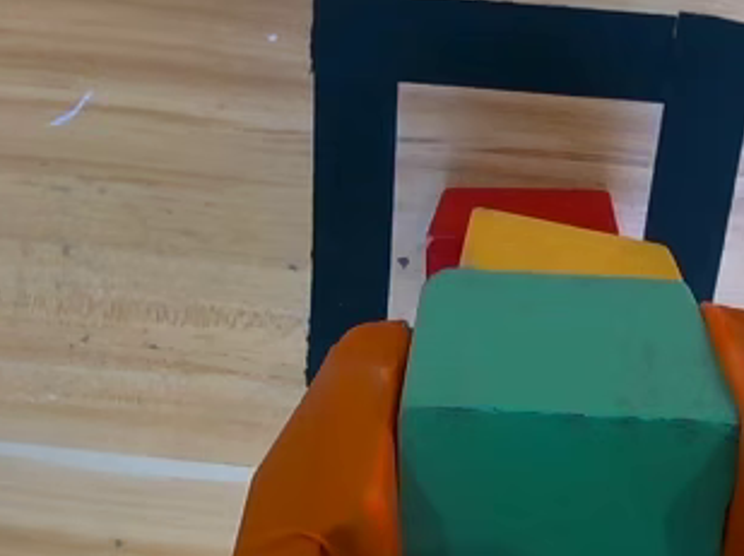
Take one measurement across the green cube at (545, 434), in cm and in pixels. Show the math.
Physical size ≈ 4.0 cm
Endpoints: (399, 428), (736, 444)
Size in pixels = √((736 - 399)² + (444 - 428)²) = 337 px
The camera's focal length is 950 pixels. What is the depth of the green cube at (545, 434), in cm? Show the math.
Depth = focal length · physical size / size in pixels = 950 · 4.0 / 337 = 11.3 cm
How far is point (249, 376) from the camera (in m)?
0.252
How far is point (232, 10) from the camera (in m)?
0.218
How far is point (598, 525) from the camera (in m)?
0.117
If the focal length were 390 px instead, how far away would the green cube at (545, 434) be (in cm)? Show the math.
Depth = focal length · physical size / size in pixels = 390 · 4.0 / 337 = 4.6 cm
